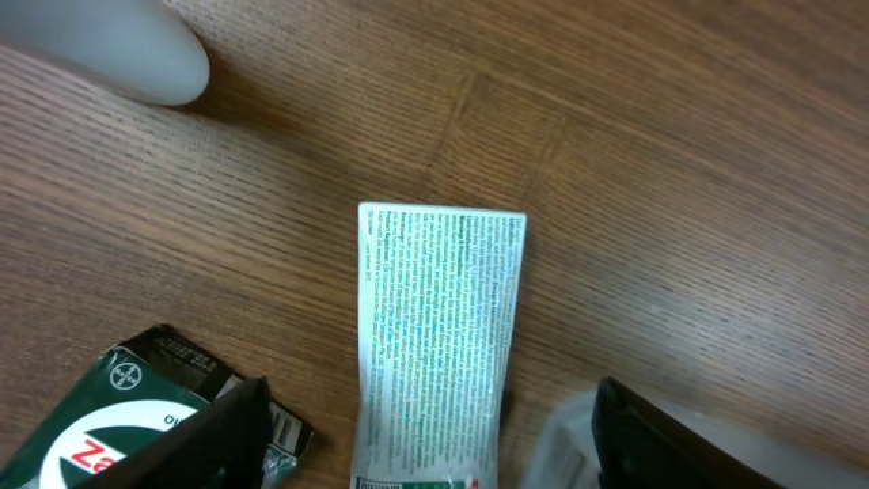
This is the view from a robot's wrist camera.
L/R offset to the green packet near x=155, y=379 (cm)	8.1 left
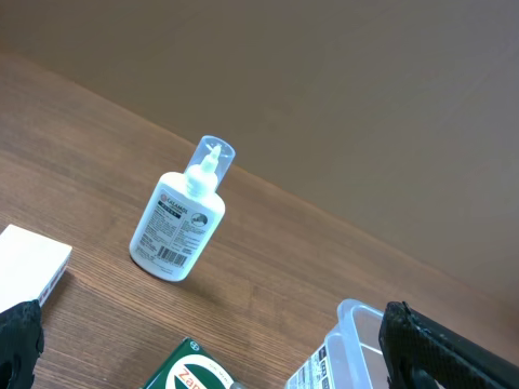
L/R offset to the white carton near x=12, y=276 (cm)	13.7 left
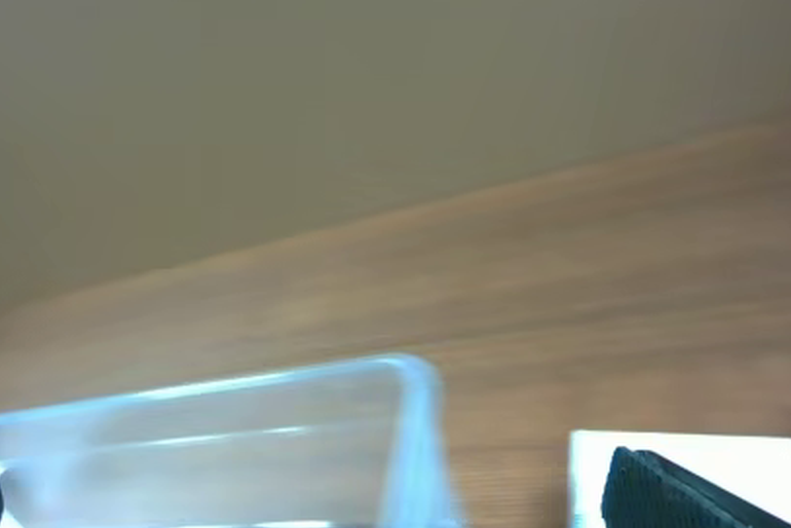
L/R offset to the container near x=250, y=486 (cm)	4.1 left
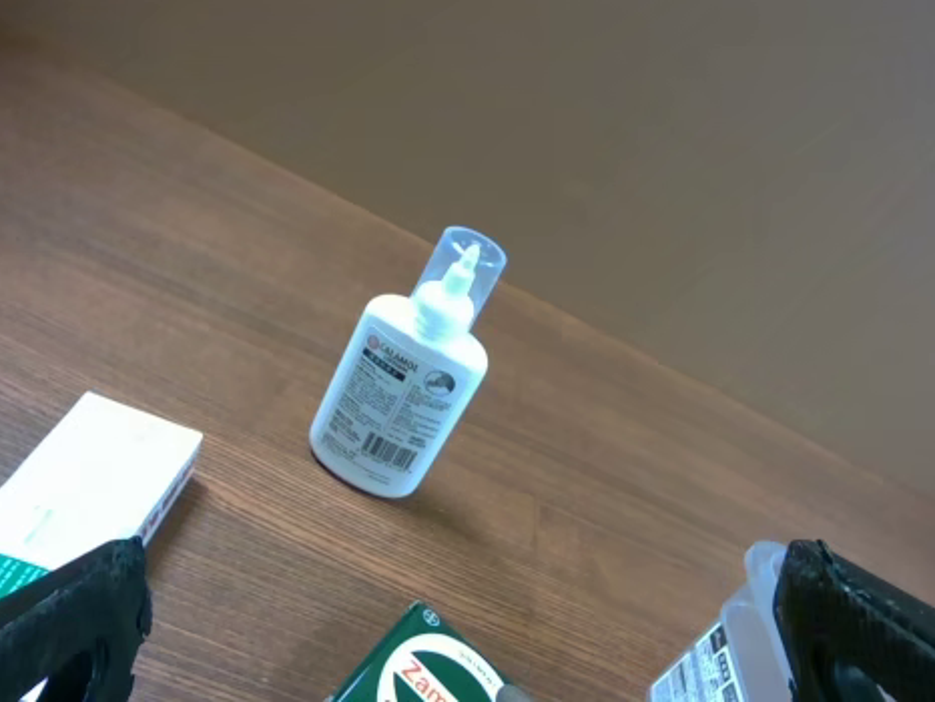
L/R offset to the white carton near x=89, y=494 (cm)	13.6 left
